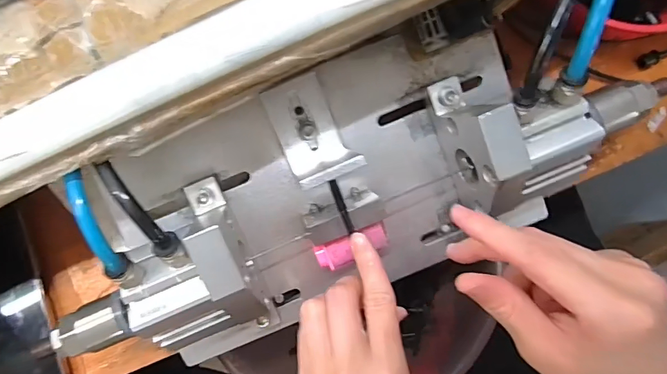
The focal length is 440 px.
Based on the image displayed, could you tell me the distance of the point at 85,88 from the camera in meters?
0.194

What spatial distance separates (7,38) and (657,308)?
31.7 centimetres

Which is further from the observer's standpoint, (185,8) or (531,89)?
(531,89)

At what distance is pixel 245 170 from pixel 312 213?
2.08 inches

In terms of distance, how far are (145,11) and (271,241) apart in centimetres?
15.9

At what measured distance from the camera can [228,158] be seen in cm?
28.4

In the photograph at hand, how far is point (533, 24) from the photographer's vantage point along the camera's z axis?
341mm

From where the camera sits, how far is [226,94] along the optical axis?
20.8 centimetres

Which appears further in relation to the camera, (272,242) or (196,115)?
(272,242)

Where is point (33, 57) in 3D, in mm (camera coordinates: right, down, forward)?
(-147, -64, 207)

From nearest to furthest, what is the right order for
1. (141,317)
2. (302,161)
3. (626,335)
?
(626,335) → (141,317) → (302,161)

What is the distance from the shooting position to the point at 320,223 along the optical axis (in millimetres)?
270

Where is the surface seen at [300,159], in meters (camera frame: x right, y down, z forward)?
(-0.022, -0.018, 0.288)

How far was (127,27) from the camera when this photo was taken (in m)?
0.207

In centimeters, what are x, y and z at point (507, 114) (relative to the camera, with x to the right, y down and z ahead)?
(9.0, -3.8, 23.6)

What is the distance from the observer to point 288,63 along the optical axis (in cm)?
20.8

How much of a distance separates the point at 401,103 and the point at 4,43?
22.5 cm

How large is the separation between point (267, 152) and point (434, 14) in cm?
13.2

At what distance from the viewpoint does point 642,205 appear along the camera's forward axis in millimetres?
1283

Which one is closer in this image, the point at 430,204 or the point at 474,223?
the point at 474,223

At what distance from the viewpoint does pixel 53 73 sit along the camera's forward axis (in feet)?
0.679

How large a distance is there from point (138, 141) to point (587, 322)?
216 mm

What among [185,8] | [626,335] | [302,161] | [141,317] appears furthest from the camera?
[302,161]
